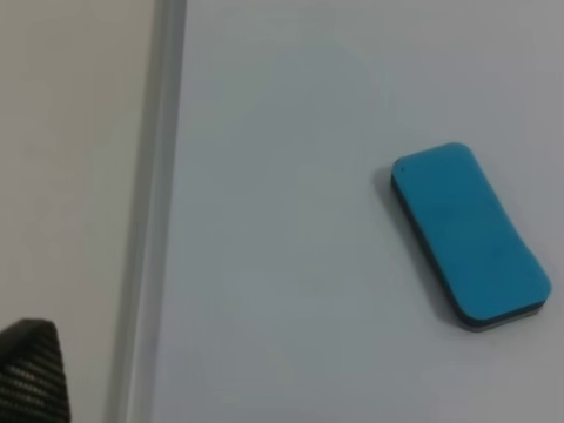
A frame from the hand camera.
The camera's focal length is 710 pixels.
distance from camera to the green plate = no green plate in view
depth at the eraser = 0.368 m
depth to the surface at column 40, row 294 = 0.382 m
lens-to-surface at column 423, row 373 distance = 0.347 m
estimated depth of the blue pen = blue pen not visible
